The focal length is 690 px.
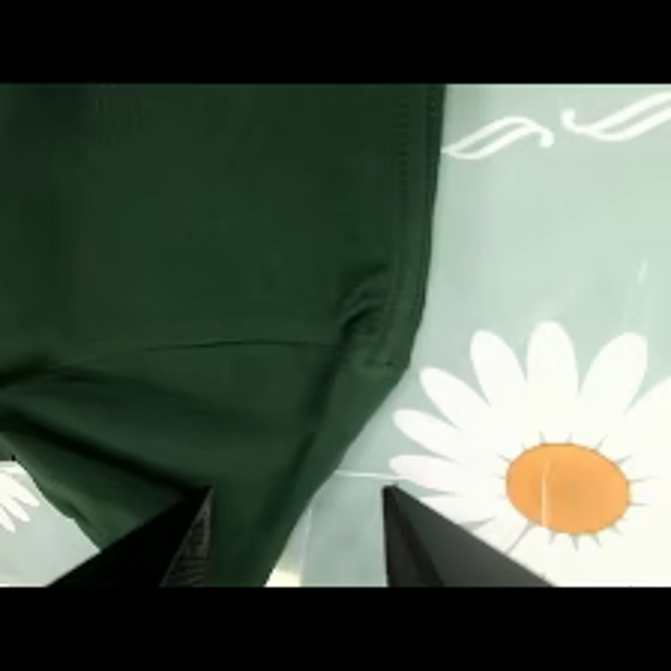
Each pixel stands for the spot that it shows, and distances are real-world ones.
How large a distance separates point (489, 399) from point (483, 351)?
0.71 inches

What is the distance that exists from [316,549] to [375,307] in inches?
5.00

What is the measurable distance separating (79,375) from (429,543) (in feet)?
0.634

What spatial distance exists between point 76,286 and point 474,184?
6.27 inches

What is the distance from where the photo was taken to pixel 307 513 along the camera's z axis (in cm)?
29.1

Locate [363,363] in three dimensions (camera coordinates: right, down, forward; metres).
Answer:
(0.025, -0.003, 0.234)

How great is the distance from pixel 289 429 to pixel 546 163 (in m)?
0.133

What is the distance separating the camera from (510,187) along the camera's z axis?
7.51 inches

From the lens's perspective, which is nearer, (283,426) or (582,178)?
(582,178)

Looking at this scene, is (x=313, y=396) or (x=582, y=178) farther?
(x=313, y=396)

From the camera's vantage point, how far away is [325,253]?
22.2 cm

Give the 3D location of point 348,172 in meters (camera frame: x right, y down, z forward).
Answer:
(0.017, -0.060, 0.206)

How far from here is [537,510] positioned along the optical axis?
0.242 meters

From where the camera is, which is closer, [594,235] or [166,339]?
[594,235]

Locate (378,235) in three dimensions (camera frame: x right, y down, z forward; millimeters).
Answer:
(27, -43, 211)

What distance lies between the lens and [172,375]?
27.6cm

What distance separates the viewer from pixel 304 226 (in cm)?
22.1

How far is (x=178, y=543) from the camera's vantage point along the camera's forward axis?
154 mm

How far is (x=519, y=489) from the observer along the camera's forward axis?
24.0 cm

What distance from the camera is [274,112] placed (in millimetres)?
207

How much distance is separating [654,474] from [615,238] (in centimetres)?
7.9
